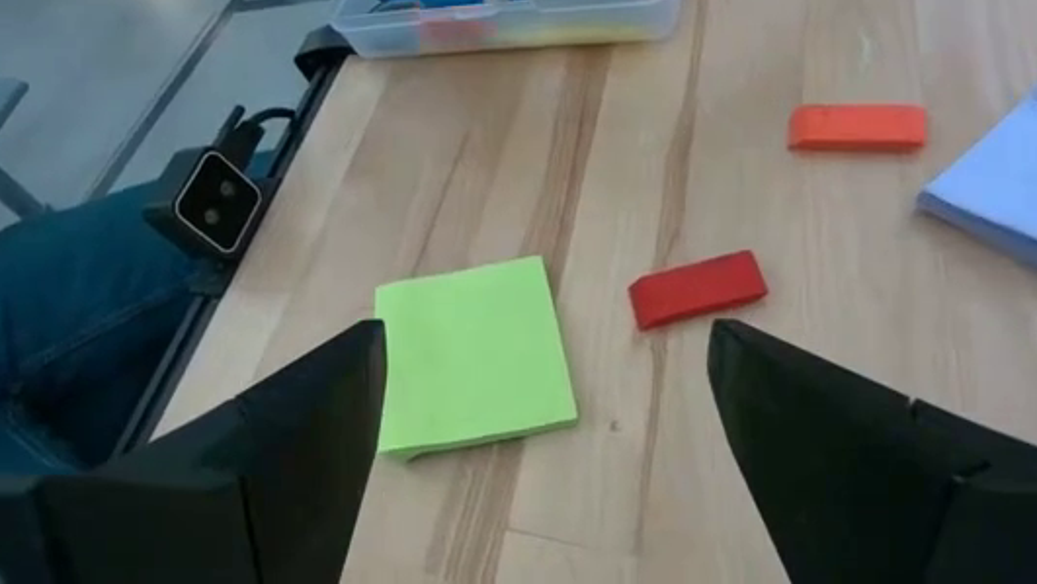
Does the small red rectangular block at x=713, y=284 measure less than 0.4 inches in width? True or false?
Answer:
False
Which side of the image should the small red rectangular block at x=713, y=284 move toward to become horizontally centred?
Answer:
Left
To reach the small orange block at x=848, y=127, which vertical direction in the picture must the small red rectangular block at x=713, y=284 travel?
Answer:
Up
